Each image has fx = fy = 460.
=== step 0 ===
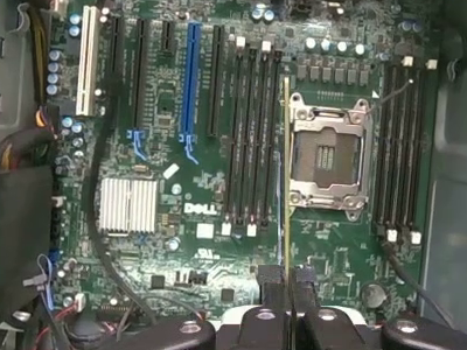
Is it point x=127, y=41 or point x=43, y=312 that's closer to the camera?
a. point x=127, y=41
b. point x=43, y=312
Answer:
b. point x=43, y=312
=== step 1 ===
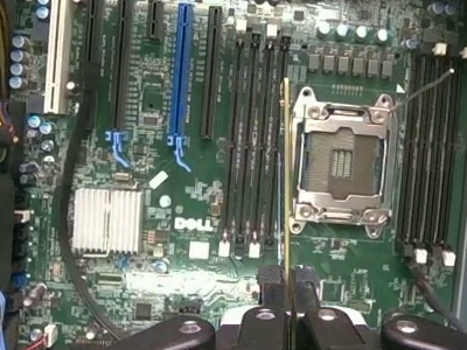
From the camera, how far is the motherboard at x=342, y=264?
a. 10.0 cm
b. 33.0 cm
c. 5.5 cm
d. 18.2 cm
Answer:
b. 33.0 cm
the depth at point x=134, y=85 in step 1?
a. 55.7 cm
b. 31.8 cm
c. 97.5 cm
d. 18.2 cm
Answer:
b. 31.8 cm
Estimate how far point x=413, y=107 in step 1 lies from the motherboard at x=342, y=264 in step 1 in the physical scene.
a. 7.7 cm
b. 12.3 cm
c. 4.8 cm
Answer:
b. 12.3 cm
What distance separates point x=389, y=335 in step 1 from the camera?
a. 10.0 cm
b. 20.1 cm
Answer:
a. 10.0 cm
